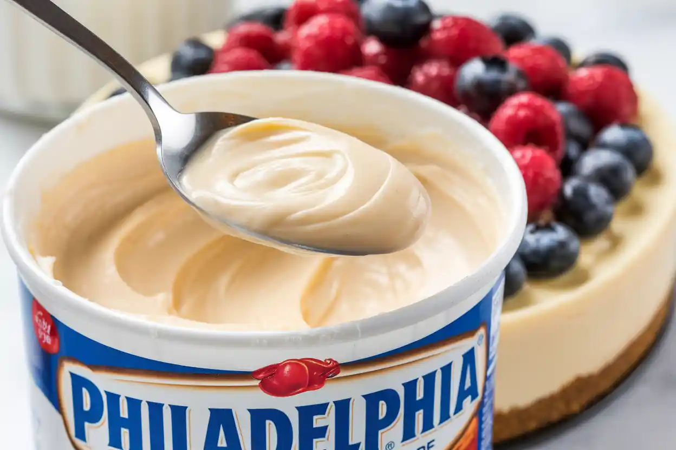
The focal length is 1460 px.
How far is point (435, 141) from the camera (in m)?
0.26
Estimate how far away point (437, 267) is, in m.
0.25
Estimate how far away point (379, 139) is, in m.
0.27
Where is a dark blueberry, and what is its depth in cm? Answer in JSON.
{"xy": [488, 84], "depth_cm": 33.2}
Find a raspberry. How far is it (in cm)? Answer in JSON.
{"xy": [460, 40], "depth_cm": 35.1}
